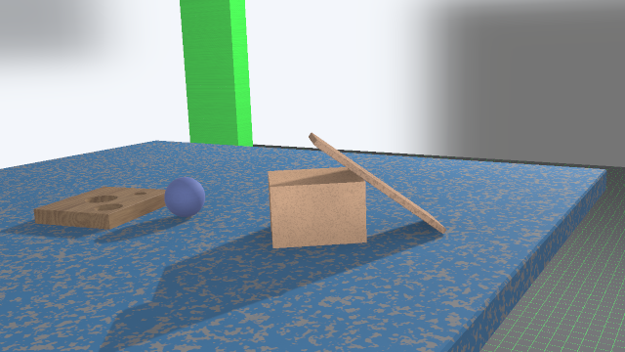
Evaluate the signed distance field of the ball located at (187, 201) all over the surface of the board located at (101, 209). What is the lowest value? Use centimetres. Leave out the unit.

2.9

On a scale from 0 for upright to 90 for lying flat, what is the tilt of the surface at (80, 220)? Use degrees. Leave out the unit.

0

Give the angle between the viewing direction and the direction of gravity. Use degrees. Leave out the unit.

79

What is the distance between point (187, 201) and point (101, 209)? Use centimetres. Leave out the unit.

9.9

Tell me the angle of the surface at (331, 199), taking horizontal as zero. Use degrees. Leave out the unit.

90

